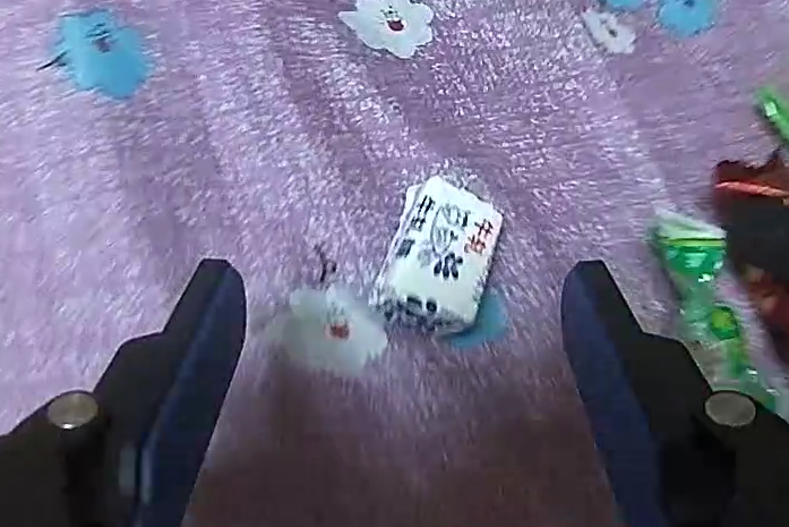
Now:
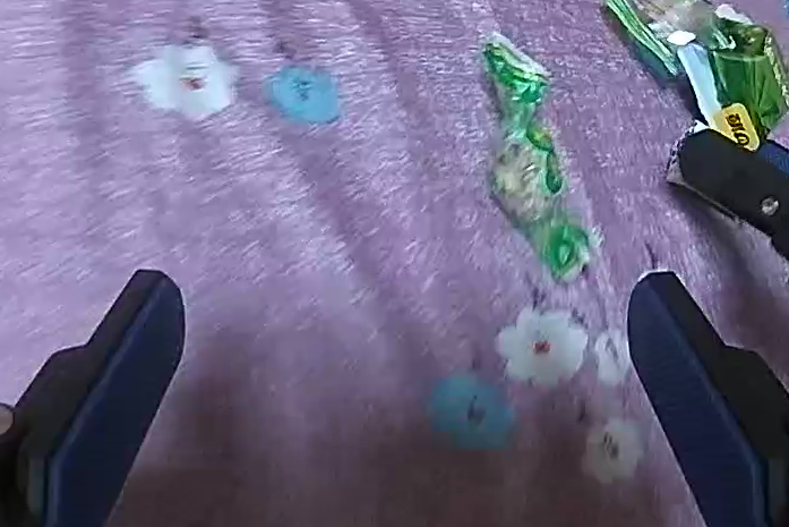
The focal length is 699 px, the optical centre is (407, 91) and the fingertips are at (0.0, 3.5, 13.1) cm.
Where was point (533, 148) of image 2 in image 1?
[718, 339]
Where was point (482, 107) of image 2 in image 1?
[657, 276]
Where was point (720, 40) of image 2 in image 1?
out of view
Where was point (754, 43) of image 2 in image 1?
out of view
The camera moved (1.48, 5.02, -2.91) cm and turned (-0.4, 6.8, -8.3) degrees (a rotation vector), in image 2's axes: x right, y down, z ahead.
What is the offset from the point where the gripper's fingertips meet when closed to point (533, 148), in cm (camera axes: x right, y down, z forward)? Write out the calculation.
Same point in image 1: (718, 339)
Lens distortion: too large to triangulate
Depth by eye: about 18.8 cm
Right of the camera = (x - centre x) * depth / focal length = (533 - 407) * 18.8 / 699 = 3.4 cm
Down from the camera = (y - centre y) * depth / focal length = (148 - 91) * 18.8 / 699 = 1.5 cm
Offset = (right, down, depth) - fingertips = (3.4, 1.5, 18.8) - (0.0, 3.5, 13.1) = (3.4, -2.0, 5.7) cm
If I closed now, would that point be between the fingertips? no
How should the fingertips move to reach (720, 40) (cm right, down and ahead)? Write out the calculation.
Same point in image 1: out of view, so can't triangulate
Depth by eye: about 24.5 cm
Right of the camera: about 11.8 cm
Down from the camera: about -1.9 cm
Offset = (right, down, depth) - fingertips = (11.8, -1.9, 24.5) - (0.0, 3.5, 13.1) = (11.8, -5.4, 11.4) cm
If I closed now, would that point be between the fingertips? no
